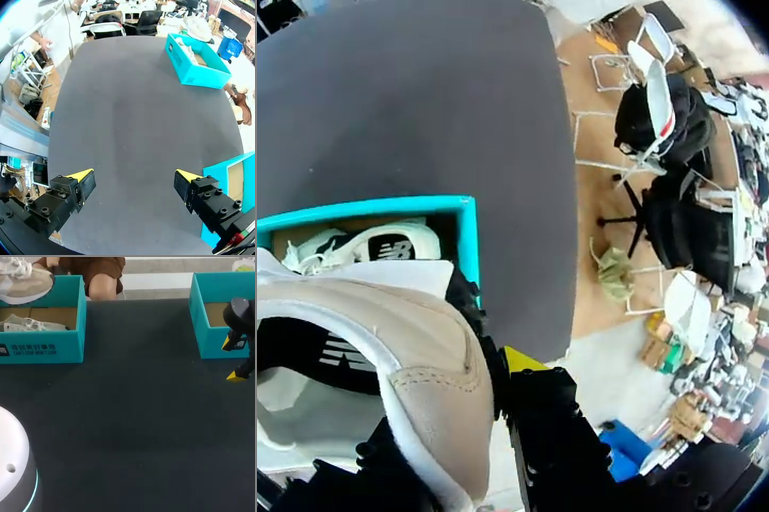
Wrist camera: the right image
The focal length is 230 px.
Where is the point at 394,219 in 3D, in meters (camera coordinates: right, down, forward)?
(-0.178, -0.057, 0.304)

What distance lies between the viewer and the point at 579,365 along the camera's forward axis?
152.5 centimetres

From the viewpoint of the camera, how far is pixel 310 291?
0.060m

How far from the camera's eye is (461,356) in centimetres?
6.9

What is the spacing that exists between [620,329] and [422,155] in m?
1.824

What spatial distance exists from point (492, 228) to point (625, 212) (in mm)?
1410

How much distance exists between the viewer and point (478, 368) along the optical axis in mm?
72

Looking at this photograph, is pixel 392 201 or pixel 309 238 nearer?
pixel 392 201

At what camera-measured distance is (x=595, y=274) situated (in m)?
1.434

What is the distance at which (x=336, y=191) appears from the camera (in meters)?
0.275

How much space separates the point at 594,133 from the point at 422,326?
1.622m

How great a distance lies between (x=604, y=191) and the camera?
137.8cm

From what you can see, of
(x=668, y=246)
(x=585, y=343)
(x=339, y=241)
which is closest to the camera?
(x=339, y=241)

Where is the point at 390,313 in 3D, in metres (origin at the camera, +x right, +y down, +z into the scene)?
(-0.041, 0.019, 0.066)

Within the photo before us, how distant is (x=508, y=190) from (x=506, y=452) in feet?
6.219

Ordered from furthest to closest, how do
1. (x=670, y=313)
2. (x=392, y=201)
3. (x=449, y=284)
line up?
(x=670, y=313) > (x=392, y=201) > (x=449, y=284)

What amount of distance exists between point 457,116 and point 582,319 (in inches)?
56.28

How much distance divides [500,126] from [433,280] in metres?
0.353

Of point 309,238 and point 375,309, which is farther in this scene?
point 309,238

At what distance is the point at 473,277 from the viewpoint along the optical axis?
23.6 centimetres

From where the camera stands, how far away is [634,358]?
1797 millimetres

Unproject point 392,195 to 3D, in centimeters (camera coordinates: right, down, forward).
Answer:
(-18.8, -9.8, 31.3)
